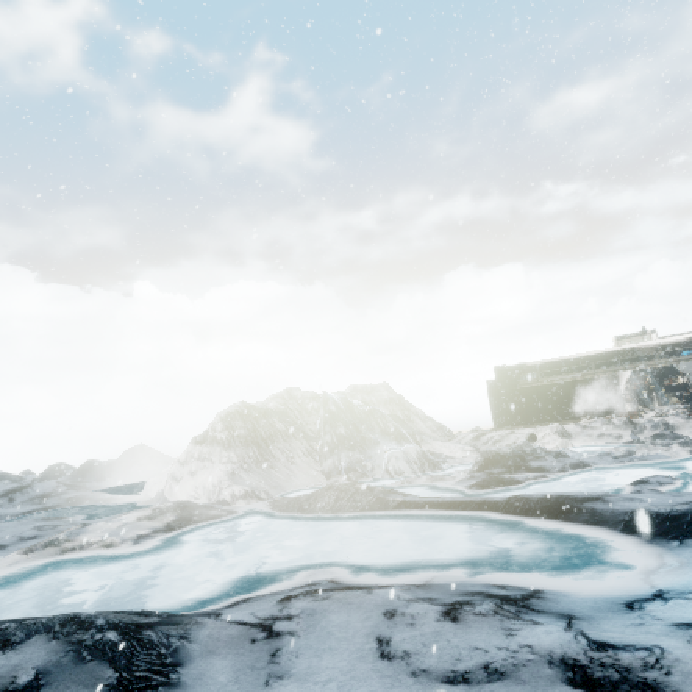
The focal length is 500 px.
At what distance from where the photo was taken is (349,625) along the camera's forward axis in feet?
23.9

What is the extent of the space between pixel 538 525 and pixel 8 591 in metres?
14.3

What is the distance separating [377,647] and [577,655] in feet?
7.63

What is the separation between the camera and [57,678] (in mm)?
5742

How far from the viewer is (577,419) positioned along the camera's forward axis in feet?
117

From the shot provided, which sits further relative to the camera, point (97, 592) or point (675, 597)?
point (97, 592)

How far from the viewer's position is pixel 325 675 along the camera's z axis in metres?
6.03

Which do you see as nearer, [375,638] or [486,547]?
[375,638]

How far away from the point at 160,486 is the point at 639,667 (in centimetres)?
2746

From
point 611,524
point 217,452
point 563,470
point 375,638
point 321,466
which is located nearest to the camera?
point 375,638

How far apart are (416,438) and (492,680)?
91.5 feet

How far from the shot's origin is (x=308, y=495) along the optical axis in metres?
19.2

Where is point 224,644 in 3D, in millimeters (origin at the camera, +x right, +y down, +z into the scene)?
(-1876, 4548, 7336)

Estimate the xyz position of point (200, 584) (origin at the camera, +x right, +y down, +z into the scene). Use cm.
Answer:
(-360, 588, 1179)

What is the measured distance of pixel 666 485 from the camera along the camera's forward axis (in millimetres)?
15911

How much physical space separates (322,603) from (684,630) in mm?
4782

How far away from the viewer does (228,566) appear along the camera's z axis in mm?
13294

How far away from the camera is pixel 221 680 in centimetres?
628

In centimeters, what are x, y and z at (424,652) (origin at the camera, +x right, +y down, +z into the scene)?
(92, 378, 620)

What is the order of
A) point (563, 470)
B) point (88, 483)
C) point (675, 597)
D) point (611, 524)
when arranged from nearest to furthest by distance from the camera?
point (675, 597) < point (611, 524) < point (563, 470) < point (88, 483)

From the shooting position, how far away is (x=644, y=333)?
38.5m

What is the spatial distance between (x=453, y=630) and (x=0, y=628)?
21.3ft
